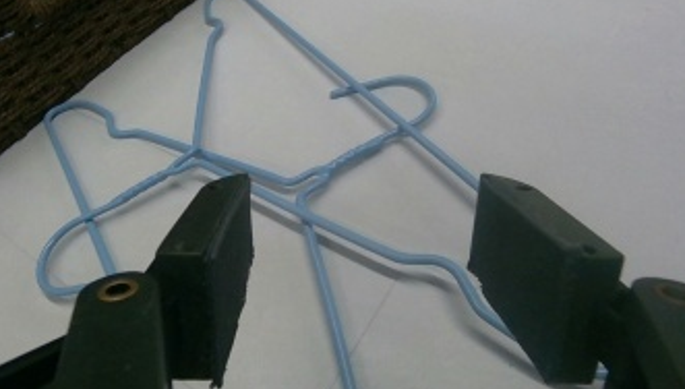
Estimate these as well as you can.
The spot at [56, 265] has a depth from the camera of 23.1 cm.
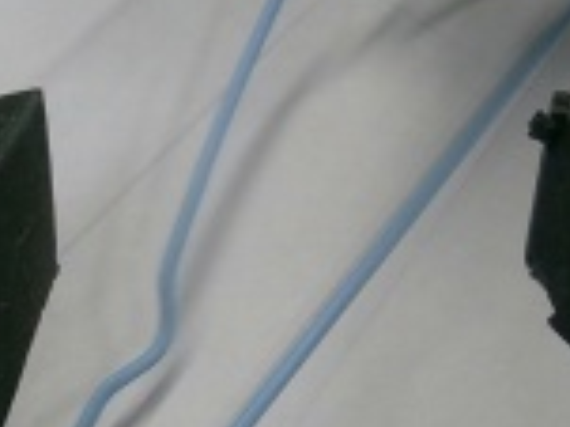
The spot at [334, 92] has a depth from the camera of 32.0 cm.
